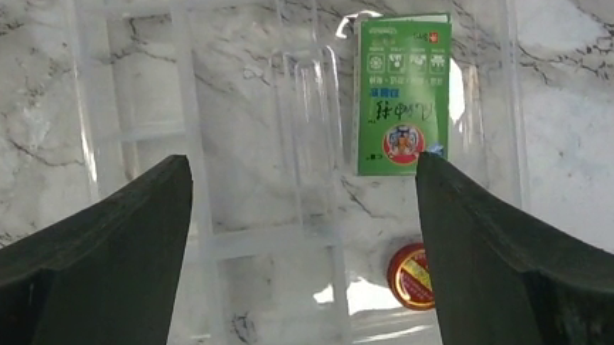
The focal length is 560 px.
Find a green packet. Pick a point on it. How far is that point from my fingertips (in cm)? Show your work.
Where the fingertips would meet: pixel (302, 166), depth ≈ 14.9 cm
Green packet: pixel (404, 50), depth ≈ 20.0 cm
Ahead = object depth - fingertip depth = 20.0 - 14.9 = 5.1 cm
Right of the fingertips ≈ 3.4 cm
Down from the fingertips ≈ -3.5 cm
Total distance = √(ahead² + right² + down²) = √(5.1² + 3.4² + (-3.5)²) = 7.1 cm
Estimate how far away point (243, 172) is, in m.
0.220
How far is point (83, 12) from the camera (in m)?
0.211
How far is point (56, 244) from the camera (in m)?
0.087
